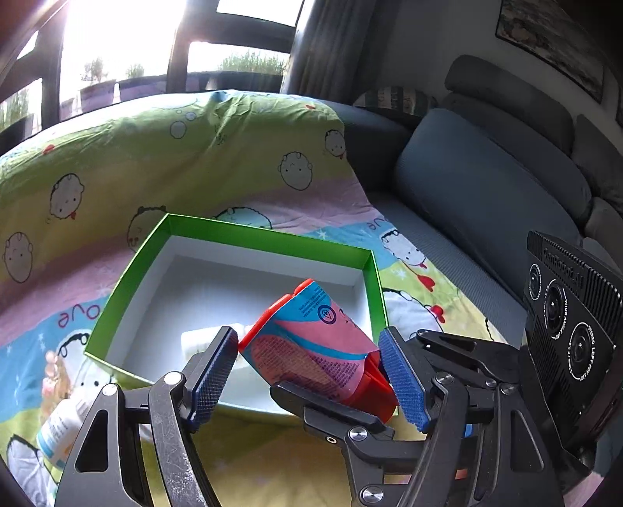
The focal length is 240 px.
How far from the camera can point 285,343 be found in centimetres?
9.5

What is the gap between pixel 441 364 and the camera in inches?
4.41

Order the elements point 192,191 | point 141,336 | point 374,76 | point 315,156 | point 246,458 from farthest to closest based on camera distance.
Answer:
point 374,76 > point 315,156 > point 192,191 > point 141,336 > point 246,458

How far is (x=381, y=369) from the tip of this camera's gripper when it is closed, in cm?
4.5

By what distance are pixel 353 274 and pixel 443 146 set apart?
55.0 cm

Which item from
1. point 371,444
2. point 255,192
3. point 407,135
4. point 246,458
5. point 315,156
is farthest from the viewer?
point 407,135

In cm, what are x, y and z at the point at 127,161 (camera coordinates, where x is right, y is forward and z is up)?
(-29.6, 28.0, 17.2)

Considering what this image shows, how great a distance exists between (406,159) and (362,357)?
72.1 centimetres

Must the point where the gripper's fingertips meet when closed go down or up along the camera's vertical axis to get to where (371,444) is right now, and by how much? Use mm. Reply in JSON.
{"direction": "down", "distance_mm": 30}

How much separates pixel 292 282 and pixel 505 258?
58.3 centimetres

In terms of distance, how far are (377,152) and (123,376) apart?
749 mm

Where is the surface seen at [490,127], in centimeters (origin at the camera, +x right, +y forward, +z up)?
(58.6, 51.1, 44.9)

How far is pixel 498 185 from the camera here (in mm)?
483

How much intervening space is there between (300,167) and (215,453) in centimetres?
49.2

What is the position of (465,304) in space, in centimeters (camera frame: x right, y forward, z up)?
(31.0, 40.0, -7.4)

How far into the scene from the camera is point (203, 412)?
0.223 ft

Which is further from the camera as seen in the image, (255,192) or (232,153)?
(255,192)

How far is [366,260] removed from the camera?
303 millimetres

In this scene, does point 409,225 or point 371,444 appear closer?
point 371,444

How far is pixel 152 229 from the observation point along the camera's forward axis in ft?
1.112

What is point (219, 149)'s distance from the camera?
37.7 cm

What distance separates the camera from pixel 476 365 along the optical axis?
11.0 centimetres

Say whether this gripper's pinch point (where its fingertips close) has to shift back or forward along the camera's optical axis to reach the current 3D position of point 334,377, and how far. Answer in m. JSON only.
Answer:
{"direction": "back", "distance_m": 0.037}

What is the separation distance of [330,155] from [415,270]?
1.035 ft

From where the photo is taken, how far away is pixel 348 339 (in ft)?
0.340

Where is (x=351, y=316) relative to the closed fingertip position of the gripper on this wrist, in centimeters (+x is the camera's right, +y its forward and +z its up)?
(5.5, 17.5, -3.0)
